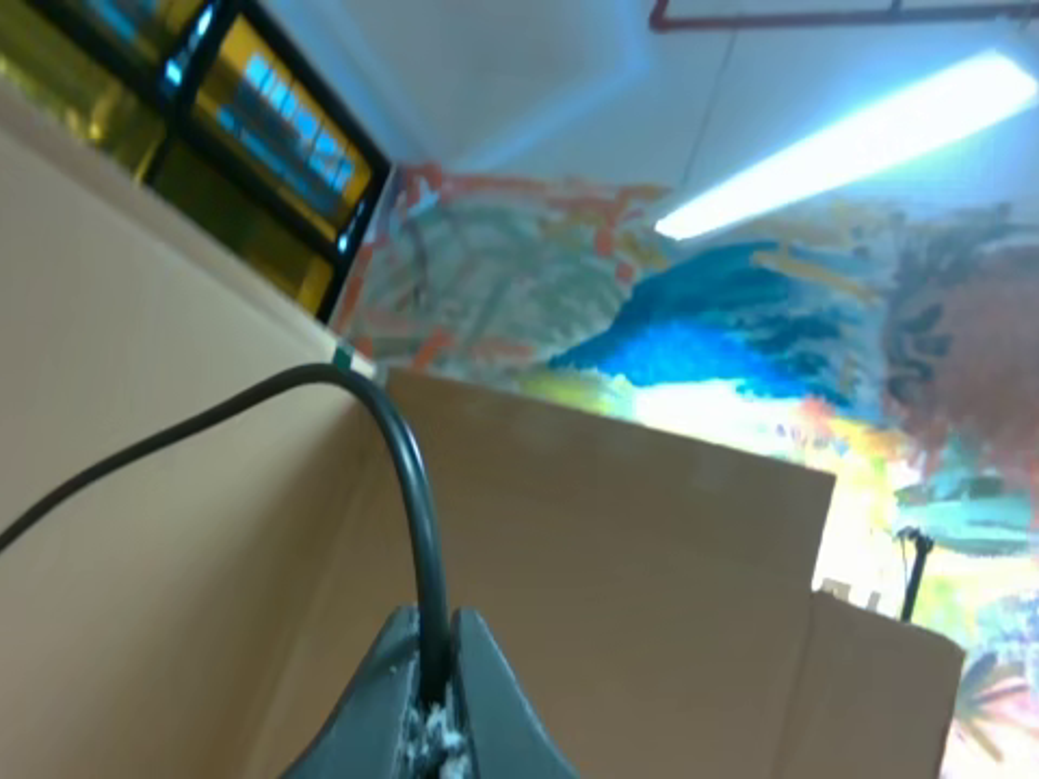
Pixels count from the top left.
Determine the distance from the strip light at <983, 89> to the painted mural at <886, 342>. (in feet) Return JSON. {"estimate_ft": 3.0}
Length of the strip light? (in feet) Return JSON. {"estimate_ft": 3.9}
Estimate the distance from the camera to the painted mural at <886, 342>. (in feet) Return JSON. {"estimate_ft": 7.8}
